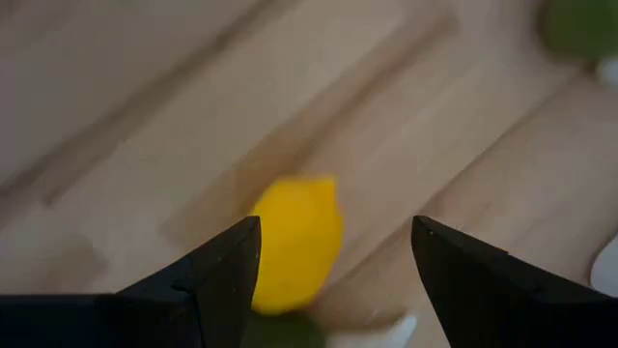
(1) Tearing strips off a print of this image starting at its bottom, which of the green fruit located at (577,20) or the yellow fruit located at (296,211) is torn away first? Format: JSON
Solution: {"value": "the yellow fruit"}
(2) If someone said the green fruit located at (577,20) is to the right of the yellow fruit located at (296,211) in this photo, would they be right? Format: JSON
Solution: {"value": "yes"}
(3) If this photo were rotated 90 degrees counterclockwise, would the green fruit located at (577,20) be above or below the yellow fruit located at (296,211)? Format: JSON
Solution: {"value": "above"}
